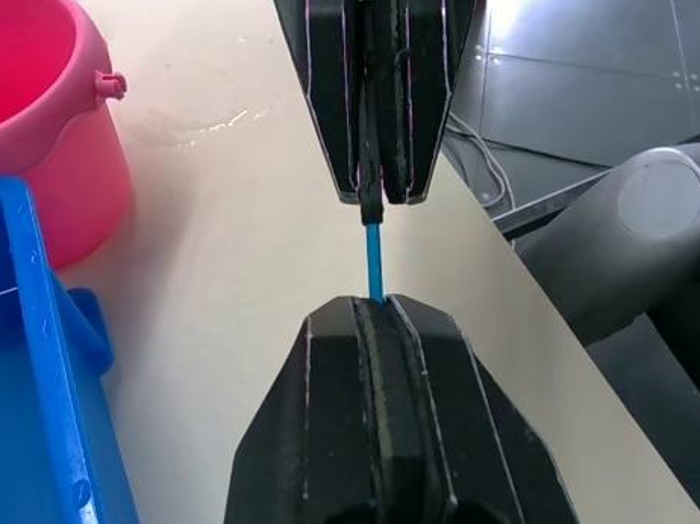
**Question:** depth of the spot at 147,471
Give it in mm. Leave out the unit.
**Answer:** 229

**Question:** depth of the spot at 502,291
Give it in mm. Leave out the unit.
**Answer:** 281

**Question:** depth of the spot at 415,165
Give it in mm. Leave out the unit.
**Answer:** 98

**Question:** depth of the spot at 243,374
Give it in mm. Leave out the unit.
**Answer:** 255

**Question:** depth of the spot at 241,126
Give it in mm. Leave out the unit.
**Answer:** 346

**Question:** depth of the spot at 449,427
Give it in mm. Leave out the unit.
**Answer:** 61

